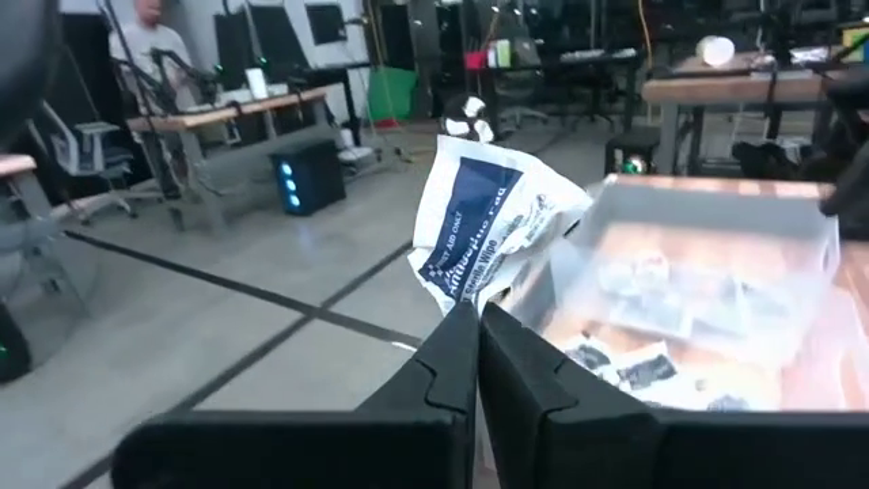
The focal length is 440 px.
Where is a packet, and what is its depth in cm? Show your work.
Location: (498, 204)
Opposite edges: (414, 270), (532, 155)
Apparent size = √((532 - 414)² + (270 - 155)²) = 165 px
Real size ≈ 5.0 cm
Distance = focal length × real size / apparent size = 440 × 5.0 / 165 = 13.3 cm
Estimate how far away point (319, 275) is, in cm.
225.2
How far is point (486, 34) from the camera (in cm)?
399.8
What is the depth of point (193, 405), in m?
1.461
